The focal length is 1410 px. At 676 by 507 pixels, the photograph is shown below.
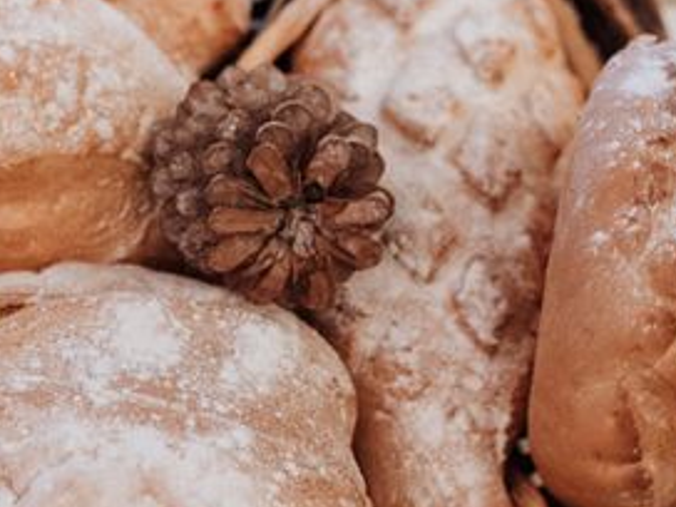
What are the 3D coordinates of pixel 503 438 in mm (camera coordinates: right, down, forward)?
(77, 86, 662)

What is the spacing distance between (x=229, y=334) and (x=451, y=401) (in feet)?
0.39

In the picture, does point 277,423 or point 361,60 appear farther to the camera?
point 361,60

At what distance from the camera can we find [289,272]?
24.7 inches

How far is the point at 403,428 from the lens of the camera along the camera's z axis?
0.66 m

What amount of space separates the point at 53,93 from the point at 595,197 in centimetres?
26

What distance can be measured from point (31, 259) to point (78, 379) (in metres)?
0.15

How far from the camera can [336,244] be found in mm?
633

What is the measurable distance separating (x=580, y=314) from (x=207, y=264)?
165 millimetres

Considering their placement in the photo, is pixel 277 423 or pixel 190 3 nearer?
pixel 277 423

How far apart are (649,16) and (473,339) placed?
28cm

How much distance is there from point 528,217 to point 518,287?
0.04 metres

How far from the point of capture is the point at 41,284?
63 cm

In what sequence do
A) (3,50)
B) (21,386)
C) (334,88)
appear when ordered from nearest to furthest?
(21,386) < (3,50) < (334,88)

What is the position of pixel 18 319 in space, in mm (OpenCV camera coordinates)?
(-136, 28, 594)

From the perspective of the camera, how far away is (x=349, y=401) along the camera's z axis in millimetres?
632

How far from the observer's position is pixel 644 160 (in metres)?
0.62

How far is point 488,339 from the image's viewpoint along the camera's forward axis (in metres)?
0.68

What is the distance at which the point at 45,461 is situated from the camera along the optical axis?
524 mm

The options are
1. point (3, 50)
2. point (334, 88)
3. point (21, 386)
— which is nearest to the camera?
point (21, 386)

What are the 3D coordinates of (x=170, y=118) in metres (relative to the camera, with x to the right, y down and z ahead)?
(-0.08, -0.07, 0.69)

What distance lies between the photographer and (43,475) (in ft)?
1.70

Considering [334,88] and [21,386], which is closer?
[21,386]
